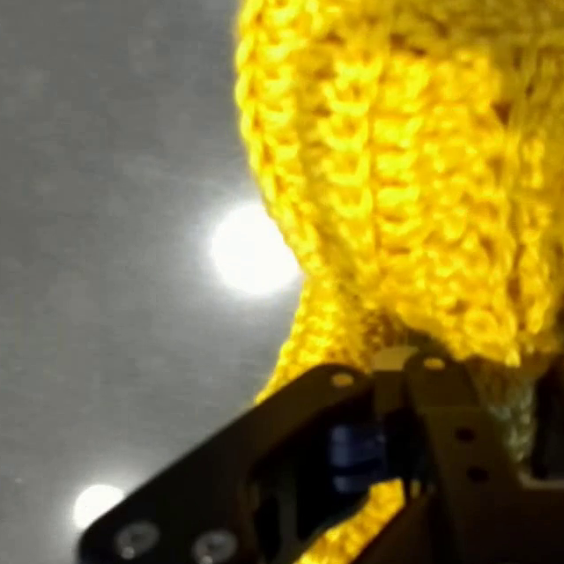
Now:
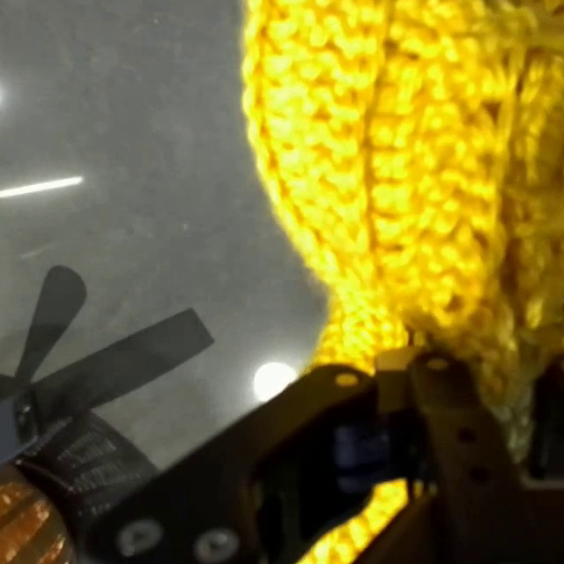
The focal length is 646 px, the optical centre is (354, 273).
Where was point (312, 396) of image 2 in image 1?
on the gripper
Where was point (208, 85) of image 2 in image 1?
[78, 434]
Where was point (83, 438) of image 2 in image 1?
out of view
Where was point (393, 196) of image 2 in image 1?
moved
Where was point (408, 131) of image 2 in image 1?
moved
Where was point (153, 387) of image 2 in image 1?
out of view
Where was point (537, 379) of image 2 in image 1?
on the gripper
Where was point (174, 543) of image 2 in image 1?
on the gripper
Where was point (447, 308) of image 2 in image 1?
moved
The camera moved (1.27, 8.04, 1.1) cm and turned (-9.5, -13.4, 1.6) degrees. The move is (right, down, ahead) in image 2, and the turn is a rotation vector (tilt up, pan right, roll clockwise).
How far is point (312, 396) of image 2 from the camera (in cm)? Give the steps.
Same point in image 1: it moves with the camera, so can't triangulate
Depth by eye ~ 11.5 cm
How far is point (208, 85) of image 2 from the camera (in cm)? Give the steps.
Same point in image 1: (78, 434)
Lens distortion: small
With the camera's turn undone = (78, 434) rotated by (9.5, 13.4, -1.6) degrees = (251, 322)
Parallax in y = 322 - 85 = 237 px
Pixels from centre = 322 - 273 = 49 px
Depth = (focal length * move down - pixels from centre * move ahead) / parallax = (646 * 8.04 - 49 * 1.1) / 237 = (5193.84 - 53.9) / 237 = 5139.94 / 237 = 21.7 cm
